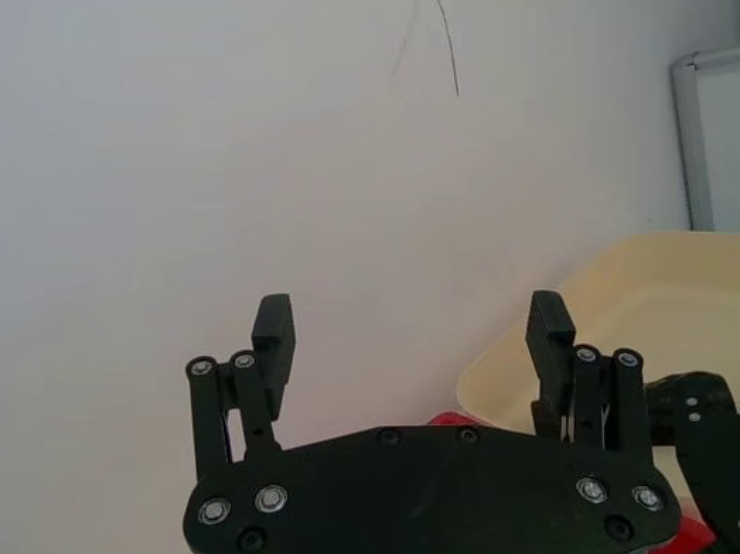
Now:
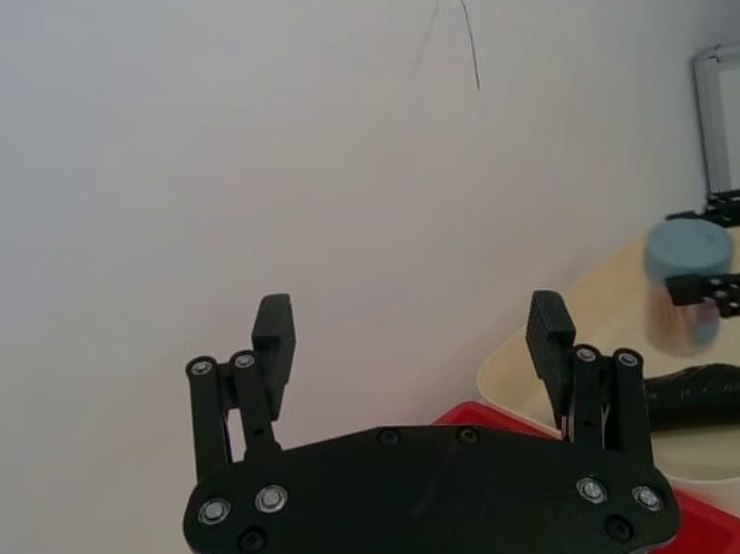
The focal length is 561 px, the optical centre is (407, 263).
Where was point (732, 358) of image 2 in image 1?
[711, 365]
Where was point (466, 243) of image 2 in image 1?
[445, 251]
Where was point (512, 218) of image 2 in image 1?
[493, 225]
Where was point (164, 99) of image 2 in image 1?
[133, 105]
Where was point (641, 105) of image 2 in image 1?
[621, 111]
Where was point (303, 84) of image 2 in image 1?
[278, 89]
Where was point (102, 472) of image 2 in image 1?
[67, 492]
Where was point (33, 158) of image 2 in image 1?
out of view
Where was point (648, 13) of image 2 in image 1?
[627, 20]
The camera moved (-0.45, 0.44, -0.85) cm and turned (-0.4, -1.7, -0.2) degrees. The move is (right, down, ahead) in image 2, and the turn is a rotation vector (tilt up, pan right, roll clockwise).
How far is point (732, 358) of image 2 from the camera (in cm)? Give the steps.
Match in image 1: (711, 365)
Lens distortion: small
Corrected for the turn = (711, 365) rotated by (0.4, 1.7, 0.2) degrees = (732, 364)
Disparity in y = 364 - 358 = 6 px, too small to triangulate
Estimated depth ≈ 52.7 cm
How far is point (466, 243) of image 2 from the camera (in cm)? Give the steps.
Match in image 1: (445, 251)
Lens distortion: small
Corrected for the turn = (445, 251) rotated by (0.4, 1.7, 0.2) degrees = (462, 247)
Disparity in x = 462 - 466 = -4 px, too small to triangulate
Estimated depth ≈ 57.4 cm
